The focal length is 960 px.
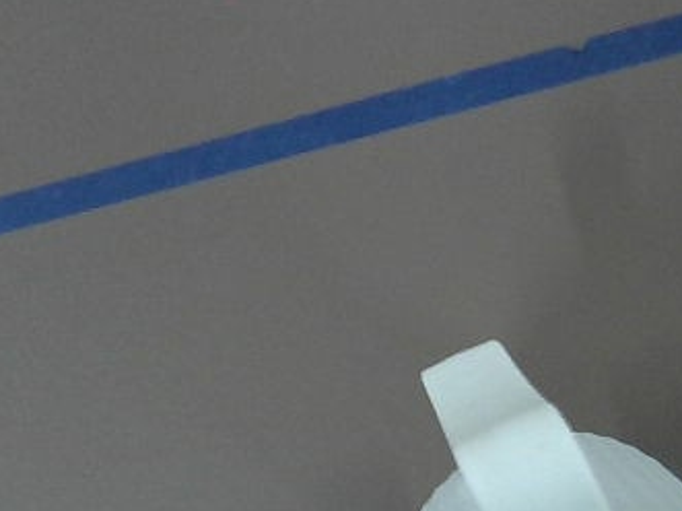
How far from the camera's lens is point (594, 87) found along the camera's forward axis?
0.822 ft

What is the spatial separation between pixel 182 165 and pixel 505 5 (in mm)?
95

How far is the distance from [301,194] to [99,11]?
7.1cm

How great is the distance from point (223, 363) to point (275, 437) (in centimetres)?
2.6

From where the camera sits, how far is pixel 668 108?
0.818ft

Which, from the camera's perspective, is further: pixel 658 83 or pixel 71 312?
pixel 71 312

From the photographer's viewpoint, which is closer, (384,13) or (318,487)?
(384,13)

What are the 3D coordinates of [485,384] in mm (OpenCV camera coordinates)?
(28, 25, 184)

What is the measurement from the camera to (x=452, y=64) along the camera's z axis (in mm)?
253

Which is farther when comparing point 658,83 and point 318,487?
point 318,487

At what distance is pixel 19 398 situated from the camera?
0.912ft

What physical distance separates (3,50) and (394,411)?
0.144 meters

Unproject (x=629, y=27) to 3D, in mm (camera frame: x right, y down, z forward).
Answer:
(74, -58, 247)

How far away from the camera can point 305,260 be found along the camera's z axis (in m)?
0.264

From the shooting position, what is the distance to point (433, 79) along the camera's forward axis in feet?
0.833

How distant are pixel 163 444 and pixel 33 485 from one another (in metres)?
0.042

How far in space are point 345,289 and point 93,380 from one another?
77 millimetres

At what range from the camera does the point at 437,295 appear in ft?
0.861

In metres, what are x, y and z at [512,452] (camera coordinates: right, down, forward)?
(0.029, 0.033, 0.158)

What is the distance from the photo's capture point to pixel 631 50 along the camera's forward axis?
0.248m

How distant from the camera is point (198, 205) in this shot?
0.264 meters
